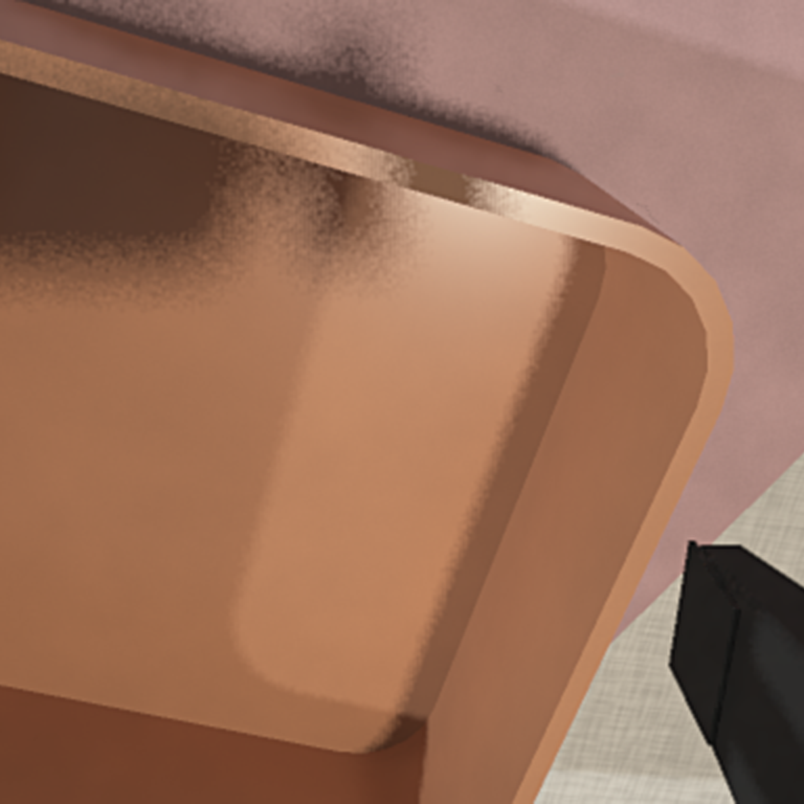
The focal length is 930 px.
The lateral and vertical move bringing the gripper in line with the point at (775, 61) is 12.3 cm right and 5.4 cm up.
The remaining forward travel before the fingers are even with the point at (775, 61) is 16.9 cm.
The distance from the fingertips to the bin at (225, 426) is 17.4 cm.
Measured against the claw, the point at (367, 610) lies right.
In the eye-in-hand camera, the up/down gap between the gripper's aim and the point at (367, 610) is 11.7 cm down.
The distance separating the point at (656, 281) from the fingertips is 14.2 cm.
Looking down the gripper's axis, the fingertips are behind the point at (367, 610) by 16.7 cm.
